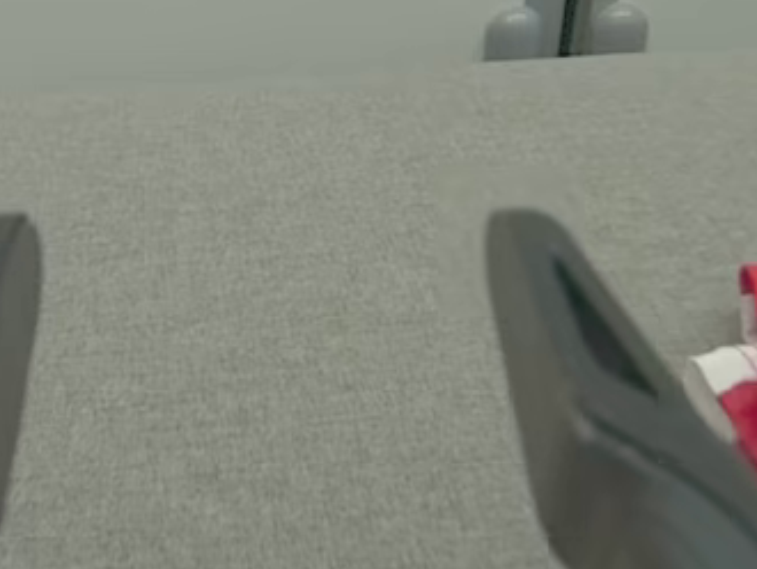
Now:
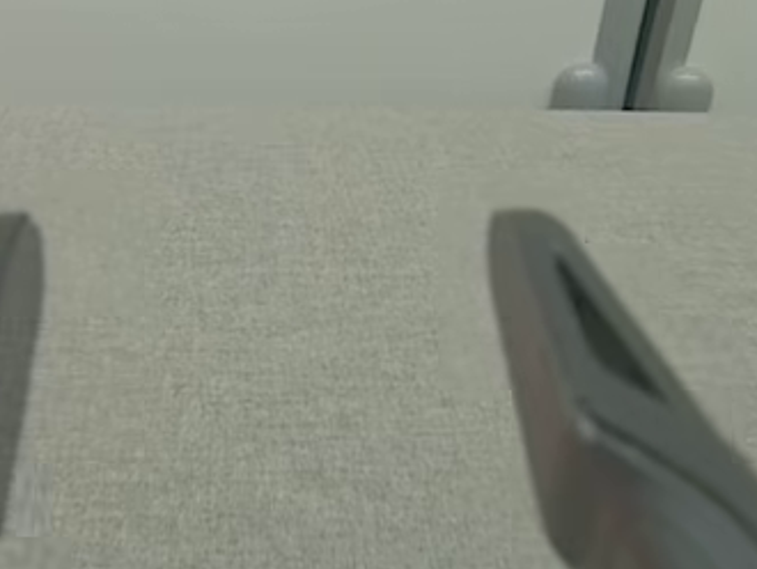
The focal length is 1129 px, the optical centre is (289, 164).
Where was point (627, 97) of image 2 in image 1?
[562, 40]
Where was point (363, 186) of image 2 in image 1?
[269, 162]
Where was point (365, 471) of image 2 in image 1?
[264, 468]
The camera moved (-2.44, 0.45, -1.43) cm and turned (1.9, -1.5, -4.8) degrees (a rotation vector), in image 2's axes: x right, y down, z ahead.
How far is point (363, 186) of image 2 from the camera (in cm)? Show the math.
Same point in image 1: (269, 162)
Lens distortion: small
Corrected for the turn = (269, 162) rotated by (-1.9, 1.5, 4.8) degrees = (297, 199)
Parallax in x = 297 - 363 = -66 px
Pixels from centre = 297 - 289 = 8 px
Depth = (focal length * move right - pixels from centre * move ahead) / parallax = (1129 * (-2.44) - 8 * (-1.43)) / (-66) = (-2754.76 - (-11.44)) / (-66) = -2743.32 / (-66) = 41.6 cm
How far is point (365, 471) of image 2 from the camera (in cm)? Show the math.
Same point in image 1: (264, 468)
Lens distortion: small
Corrected for the turn = (264, 468) rotated by (-1.9, 1.5, 4.8) degrees = (266, 506)
Parallax in x = 266 - 365 = -99 px
Pixels from centre = 266 - 289 = -23 px
Depth = (focal length * move right - pixels from centre * move ahead) / parallax = (1129 * (-2.44) - (-23) * (-1.43)) / (-99) = (-2754.76 - 32.89) / (-99) = -2787.65 / (-99) = 28.2 cm
